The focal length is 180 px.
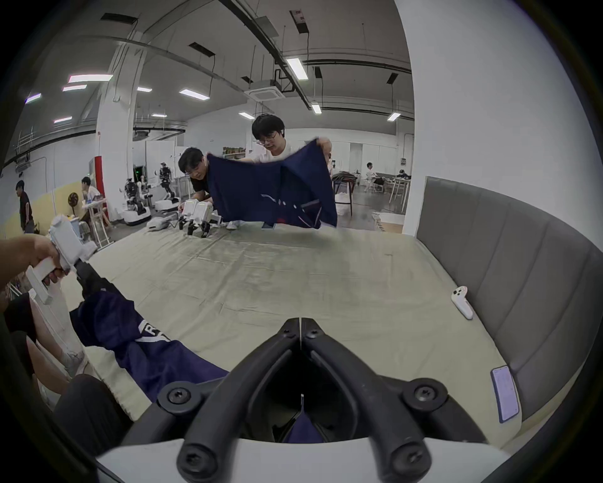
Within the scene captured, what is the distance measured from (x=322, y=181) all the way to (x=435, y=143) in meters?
0.82

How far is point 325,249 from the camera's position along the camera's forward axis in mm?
777

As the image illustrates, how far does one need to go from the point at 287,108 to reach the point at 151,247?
8996 mm

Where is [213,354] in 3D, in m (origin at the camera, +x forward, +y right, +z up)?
(0.305, -0.189, -0.242)

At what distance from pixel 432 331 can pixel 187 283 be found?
2.476 ft

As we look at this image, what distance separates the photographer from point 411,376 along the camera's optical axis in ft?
0.82

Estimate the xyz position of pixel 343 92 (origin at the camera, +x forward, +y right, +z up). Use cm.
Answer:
(641.2, 200.4, 707.7)

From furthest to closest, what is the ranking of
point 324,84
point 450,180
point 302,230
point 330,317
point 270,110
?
point 270,110
point 324,84
point 302,230
point 450,180
point 330,317

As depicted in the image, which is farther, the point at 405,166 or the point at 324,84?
the point at 405,166

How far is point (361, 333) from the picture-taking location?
377 millimetres

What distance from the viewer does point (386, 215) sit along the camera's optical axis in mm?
3219

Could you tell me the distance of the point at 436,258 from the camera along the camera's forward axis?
0.70 meters

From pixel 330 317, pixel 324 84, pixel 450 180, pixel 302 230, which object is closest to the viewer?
pixel 330 317

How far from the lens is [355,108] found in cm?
673.6

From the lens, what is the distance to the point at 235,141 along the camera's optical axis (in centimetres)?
806.6

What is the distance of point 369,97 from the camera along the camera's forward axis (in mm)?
6447

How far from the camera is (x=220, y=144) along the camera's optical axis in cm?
815.1

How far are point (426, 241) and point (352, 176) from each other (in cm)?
240.3

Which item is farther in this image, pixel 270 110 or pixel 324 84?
pixel 270 110

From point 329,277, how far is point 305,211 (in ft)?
1.25

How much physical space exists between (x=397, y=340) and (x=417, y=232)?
2.687 ft

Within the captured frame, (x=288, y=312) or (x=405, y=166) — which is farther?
(x=405, y=166)

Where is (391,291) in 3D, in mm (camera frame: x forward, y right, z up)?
(516, 288, -158)
